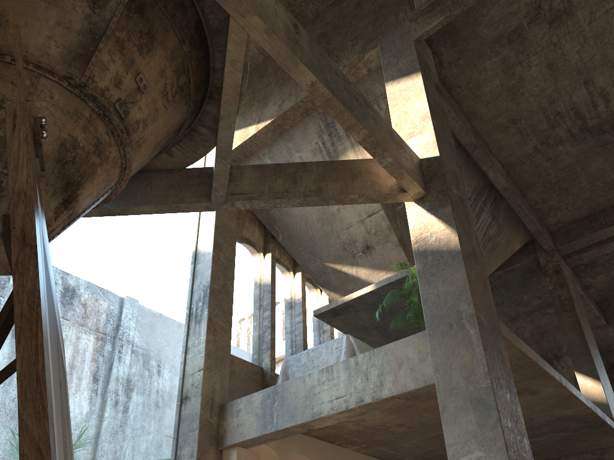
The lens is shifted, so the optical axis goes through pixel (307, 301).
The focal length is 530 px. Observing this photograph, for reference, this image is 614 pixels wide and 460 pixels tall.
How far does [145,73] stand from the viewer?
496cm

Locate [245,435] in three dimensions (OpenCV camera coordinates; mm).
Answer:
(-924, 2025, 7920)

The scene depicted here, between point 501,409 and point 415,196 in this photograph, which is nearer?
point 501,409

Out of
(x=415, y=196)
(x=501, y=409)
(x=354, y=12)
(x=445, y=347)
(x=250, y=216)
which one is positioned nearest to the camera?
(x=501, y=409)

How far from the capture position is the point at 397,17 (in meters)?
8.86

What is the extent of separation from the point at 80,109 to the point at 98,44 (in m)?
0.60

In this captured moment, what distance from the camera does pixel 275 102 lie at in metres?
10.5

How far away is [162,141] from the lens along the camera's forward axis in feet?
19.0

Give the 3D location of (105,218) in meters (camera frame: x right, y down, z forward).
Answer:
(-9.64, -3.97, 25.24)

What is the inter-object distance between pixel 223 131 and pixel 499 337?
3.93 m

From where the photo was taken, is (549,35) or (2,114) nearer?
(2,114)

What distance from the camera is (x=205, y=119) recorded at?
6.53 metres

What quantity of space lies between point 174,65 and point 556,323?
591 inches

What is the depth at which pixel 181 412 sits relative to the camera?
28.0 feet

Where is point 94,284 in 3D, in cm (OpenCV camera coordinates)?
(-1980, -153, 4907)

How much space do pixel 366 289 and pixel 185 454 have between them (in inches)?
169

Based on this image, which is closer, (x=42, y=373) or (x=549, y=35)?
(x=42, y=373)

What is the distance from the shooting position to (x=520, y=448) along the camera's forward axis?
5.27m

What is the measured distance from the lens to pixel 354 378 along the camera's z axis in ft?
22.9

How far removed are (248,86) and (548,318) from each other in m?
11.3

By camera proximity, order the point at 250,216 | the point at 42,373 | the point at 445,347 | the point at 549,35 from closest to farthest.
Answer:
1. the point at 42,373
2. the point at 445,347
3. the point at 549,35
4. the point at 250,216

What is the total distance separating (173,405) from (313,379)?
4775 centimetres

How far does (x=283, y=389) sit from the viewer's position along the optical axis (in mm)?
7783
